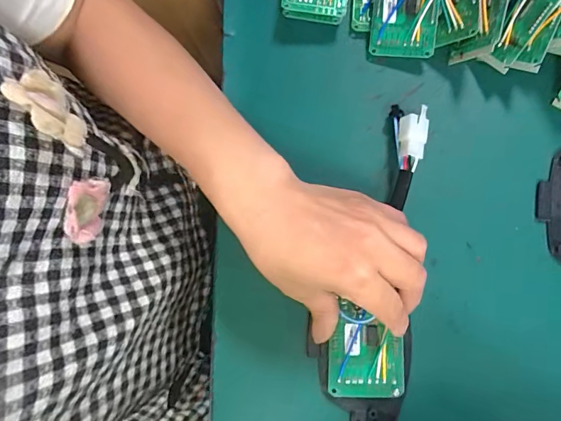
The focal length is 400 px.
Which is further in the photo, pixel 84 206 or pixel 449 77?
pixel 449 77

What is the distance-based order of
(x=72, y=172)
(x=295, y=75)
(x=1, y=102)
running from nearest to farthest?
1. (x=1, y=102)
2. (x=72, y=172)
3. (x=295, y=75)

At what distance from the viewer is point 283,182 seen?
0.776 ft

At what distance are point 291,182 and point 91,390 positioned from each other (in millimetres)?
169

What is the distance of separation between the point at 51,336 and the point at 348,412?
18.1 cm

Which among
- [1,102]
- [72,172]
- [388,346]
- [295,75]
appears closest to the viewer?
[1,102]

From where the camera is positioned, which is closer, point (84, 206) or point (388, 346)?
point (84, 206)

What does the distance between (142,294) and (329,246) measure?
0.141 m

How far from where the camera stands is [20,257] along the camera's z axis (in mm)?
217

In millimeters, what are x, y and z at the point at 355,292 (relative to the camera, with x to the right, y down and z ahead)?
(42, 43, 215)

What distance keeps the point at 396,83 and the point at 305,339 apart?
200 millimetres

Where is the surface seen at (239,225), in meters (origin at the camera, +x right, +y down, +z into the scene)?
(-0.021, 0.008, 0.234)

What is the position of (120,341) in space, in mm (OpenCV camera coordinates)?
(-93, 78, 265)

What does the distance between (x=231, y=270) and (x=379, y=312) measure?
0.357 feet

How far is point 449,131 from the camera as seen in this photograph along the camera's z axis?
0.950 feet

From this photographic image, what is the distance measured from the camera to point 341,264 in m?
0.212

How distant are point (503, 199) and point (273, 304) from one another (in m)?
0.181

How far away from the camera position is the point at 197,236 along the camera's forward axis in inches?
14.44

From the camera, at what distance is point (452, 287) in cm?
27.3

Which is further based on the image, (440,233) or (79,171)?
(440,233)

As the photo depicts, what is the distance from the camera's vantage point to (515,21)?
255 millimetres

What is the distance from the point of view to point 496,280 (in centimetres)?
26.8

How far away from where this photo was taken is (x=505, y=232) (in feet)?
0.882
